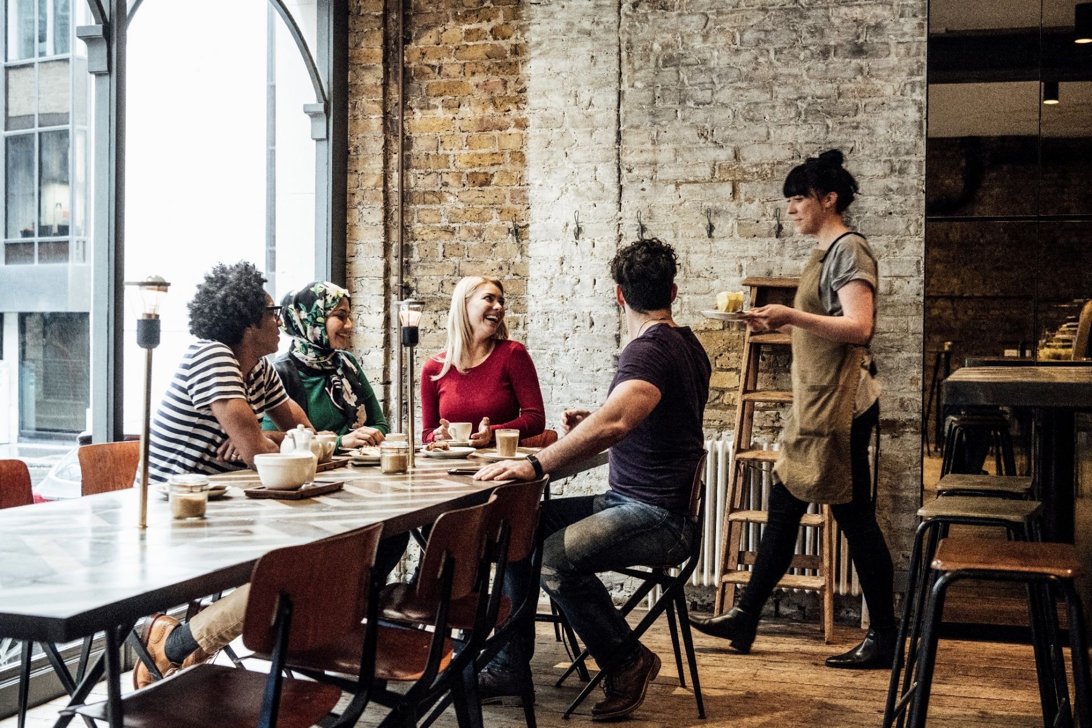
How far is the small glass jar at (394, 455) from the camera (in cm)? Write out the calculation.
Edges: (394, 440), (394, 473)
Physical size ≈ 9.5 cm
Size in the image = 473 - 440 = 33 px
Focal length ≈ 1050 px
Depth = focal length * physical size / size in the image = 1050 * 9.5 / 33 = 302.3 cm
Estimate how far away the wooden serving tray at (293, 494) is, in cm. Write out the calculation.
Edges: (246, 496), (343, 486)
Physical size ≈ 23.8 cm
Size in the image = sqrt((343 - 246)^2 + (496 - 486)^2) = 98 px
Depth = focal length * physical size / size in the image = 1050 * 23.8 / 98 = 255.0 cm
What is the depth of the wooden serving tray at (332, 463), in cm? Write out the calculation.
Edges: (316, 467), (352, 459)
Physical size ≈ 11.2 cm
Size in the image = sqrt((352 - 316)^2 + (467 - 459)^2) = 37 px
Depth = focal length * physical size / size in the image = 1050 * 11.2 / 37 = 317.8 cm
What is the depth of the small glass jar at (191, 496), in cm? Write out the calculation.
Edges: (188, 473), (188, 518)
Physical size ≈ 9.5 cm
Size in the image = 518 - 473 = 45 px
Depth = focal length * physical size / size in the image = 1050 * 9.5 / 45 = 221.7 cm
